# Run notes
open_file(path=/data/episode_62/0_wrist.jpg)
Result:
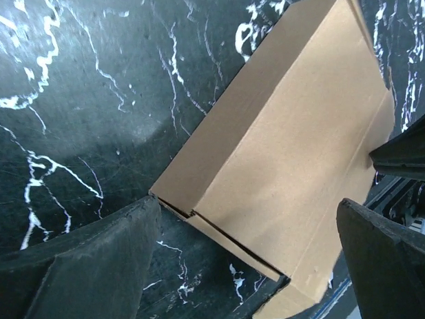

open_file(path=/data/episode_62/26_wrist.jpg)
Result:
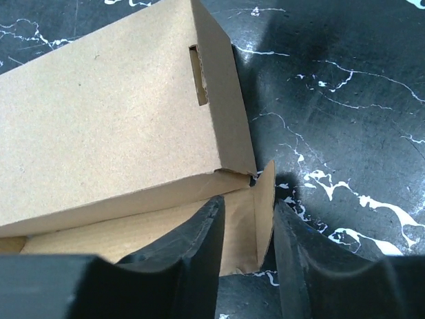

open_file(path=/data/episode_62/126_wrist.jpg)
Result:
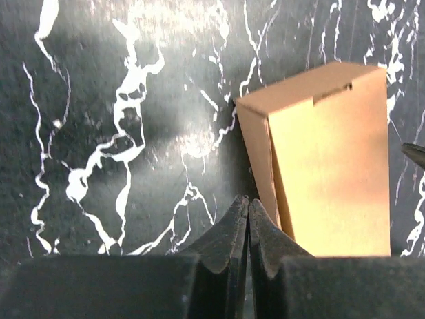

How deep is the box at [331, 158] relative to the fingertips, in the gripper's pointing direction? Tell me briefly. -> 5 centimeters in the pointing direction.
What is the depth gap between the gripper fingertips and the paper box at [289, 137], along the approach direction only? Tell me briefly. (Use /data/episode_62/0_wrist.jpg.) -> About 5 centimeters.
